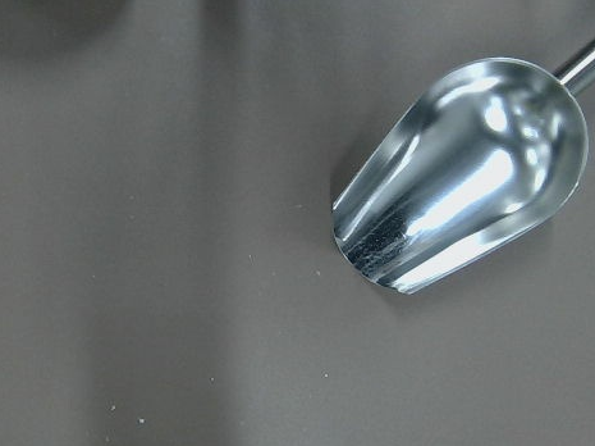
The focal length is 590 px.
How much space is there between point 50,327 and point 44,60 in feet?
0.55

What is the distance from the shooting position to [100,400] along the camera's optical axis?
14.07 inches

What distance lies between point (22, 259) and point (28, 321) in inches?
1.53

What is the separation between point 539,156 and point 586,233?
6.5 centimetres

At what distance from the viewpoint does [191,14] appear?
373mm

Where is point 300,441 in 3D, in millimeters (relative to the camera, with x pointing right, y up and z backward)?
(2, -134, -358)

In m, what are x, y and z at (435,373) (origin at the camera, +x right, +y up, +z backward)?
(0.084, -0.092, -0.363)

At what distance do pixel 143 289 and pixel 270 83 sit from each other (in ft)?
0.49

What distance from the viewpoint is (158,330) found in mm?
361

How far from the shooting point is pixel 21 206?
0.36 m

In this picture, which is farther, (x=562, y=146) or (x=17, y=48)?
(x=17, y=48)

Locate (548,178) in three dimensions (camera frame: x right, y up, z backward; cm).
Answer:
(14.0, 2.4, -34.1)

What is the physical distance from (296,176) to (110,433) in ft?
0.65

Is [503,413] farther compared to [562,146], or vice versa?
[503,413]

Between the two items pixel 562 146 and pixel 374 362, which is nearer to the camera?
pixel 562 146

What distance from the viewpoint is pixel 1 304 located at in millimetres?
359

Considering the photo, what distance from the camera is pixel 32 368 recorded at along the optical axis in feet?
1.17

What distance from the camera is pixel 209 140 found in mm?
369

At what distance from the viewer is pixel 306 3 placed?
1.233ft

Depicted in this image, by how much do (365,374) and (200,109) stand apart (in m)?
0.19

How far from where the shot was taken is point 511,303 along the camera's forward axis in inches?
14.42
